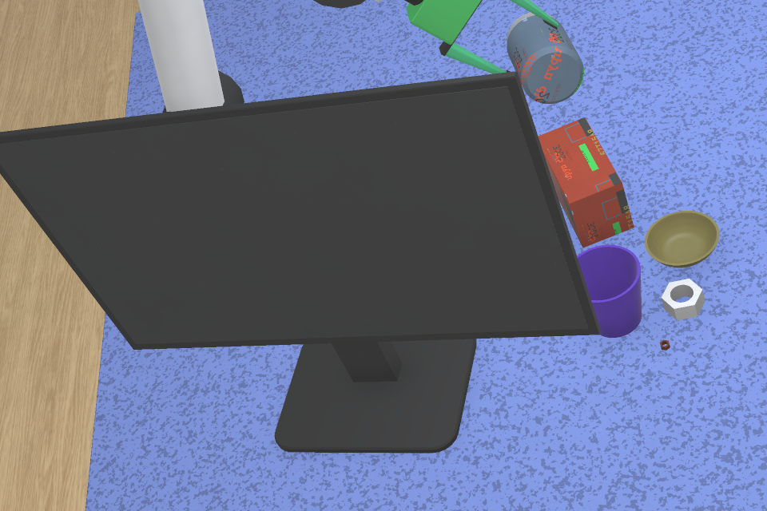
Quick one: depth of the monitor @ column 321, row 243? Answer in a sentence. It's about 1.21 m away.
Range to the cup @ column 610, row 282? Tell me briefly. Somewhere near 1.36 m.
The box @ column 586, row 183 is how far from the cup @ column 610, row 282? Tell me briefly. roughly 0.12 m
What's the depth of the nut @ column 681, row 291 in this frame? Tell me briefly. Roughly 1.34 m from the viewpoint.
Quick one: depth of the box @ column 586, row 183? Tell me briefly. Around 1.41 m.
From pixel column 570, row 220, how far is the nut @ column 681, row 291? Tell me briefly. Roughly 0.18 m in a straight line.
Identify the one closer to the camera: pixel column 602, row 218 or pixel column 272, row 120. Answer in a sentence. Pixel column 272, row 120 sits closer.
